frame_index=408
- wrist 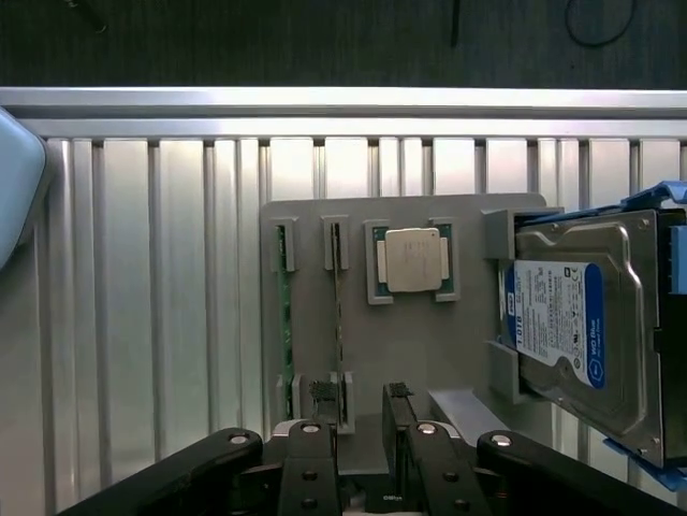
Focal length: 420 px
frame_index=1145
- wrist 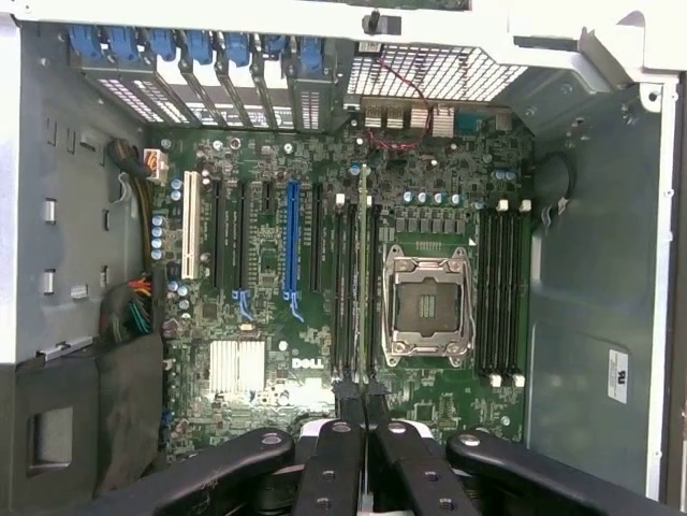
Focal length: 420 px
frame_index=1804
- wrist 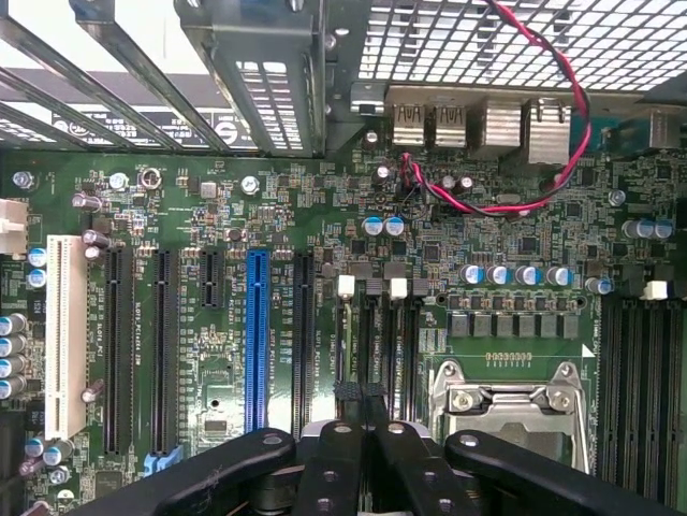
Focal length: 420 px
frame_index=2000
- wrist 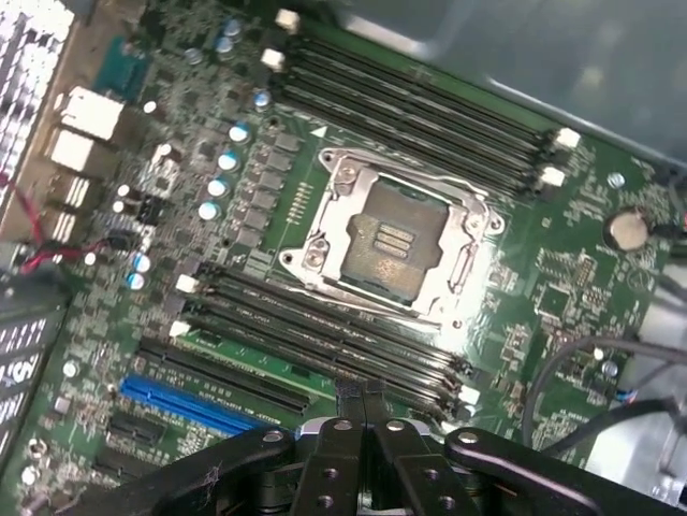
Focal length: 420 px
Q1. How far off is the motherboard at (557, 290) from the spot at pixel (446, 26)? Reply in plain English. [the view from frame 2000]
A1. The spot at pixel (446, 26) and the motherboard at (557, 290) sit about 144 millimetres from each other.

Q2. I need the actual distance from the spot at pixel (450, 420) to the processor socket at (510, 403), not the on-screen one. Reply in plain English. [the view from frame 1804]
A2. distance from the spot at pixel (450, 420) to the processor socket at (510, 403) is roughly 29 millimetres

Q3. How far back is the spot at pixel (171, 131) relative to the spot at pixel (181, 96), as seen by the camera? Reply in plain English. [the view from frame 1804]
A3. Depth-wise, the spot at pixel (171, 131) exceeds the spot at pixel (181, 96) by 35 millimetres.

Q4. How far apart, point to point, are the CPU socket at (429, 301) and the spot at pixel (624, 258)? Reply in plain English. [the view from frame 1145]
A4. The spot at pixel (624, 258) lies at a distance from the CPU socket at (429, 301) of about 148 millimetres.

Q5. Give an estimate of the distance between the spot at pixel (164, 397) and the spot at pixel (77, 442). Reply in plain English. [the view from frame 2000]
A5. The distance from the spot at pixel (164, 397) to the spot at pixel (77, 442) is 57 millimetres.

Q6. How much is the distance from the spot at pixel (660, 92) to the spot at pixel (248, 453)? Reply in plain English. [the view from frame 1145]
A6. The real-world distance between the spot at pixel (660, 92) and the spot at pixel (248, 453) is approximately 263 millimetres.

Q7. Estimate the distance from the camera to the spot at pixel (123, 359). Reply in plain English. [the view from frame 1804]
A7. The spot at pixel (123, 359) lies at roughly 187 millimetres from the camera.

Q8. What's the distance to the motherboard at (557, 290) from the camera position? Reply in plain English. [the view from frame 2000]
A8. Seen from the camera, the motherboard at (557, 290) lies at a depth of 225 millimetres.

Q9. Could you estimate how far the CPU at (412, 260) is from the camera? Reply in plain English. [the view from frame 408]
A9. The estimated depth of the CPU at (412, 260) from the camera is 290 millimetres.

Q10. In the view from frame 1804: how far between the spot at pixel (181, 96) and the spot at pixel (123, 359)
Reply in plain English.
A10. The spot at pixel (181, 96) and the spot at pixel (123, 359) are 123 millimetres apart.

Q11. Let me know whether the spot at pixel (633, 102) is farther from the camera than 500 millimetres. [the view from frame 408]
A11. no

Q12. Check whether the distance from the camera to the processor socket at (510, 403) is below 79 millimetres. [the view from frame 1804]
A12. no

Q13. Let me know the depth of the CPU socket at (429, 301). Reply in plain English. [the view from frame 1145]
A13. The camera's distance to the CPU socket at (429, 301) comes out to 362 millimetres.

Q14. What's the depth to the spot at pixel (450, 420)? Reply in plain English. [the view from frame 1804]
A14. As far as I can tell, the spot at pixel (450, 420) is 191 millimetres from the camera.

